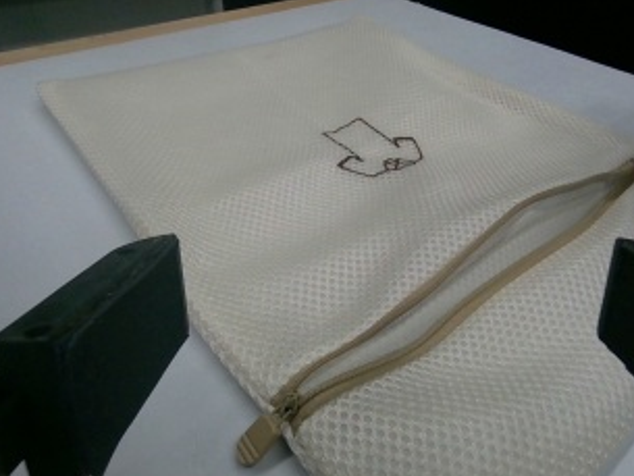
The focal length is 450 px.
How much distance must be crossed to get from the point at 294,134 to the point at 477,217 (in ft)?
0.450

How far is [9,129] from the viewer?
11.96 inches

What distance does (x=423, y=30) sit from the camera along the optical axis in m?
0.474

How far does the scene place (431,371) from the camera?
0.173m

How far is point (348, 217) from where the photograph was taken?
0.237m

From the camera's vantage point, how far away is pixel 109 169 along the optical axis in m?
0.272

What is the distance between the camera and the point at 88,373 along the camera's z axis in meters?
0.065

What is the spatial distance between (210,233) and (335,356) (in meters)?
0.093

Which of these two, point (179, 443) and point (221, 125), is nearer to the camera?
point (179, 443)

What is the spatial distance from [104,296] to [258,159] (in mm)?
215

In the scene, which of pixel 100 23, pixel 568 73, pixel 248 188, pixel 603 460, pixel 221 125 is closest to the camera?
pixel 603 460

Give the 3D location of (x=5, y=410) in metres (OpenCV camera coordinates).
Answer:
(-0.039, 0.022, 0.059)

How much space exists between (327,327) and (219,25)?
1.264 feet

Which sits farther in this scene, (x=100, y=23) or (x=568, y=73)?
(x=100, y=23)

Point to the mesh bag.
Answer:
(346,242)

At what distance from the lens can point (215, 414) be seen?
16.5cm

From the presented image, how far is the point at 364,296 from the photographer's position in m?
0.195

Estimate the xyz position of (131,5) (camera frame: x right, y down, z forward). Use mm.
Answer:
(-612, -775, 1531)
